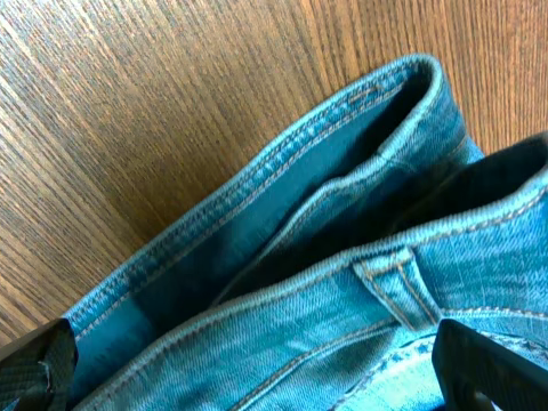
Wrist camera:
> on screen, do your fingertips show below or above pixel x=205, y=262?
Below
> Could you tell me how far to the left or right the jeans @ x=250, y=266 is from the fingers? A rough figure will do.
2mm left
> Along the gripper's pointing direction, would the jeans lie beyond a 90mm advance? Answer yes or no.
No
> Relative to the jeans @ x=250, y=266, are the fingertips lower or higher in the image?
Lower
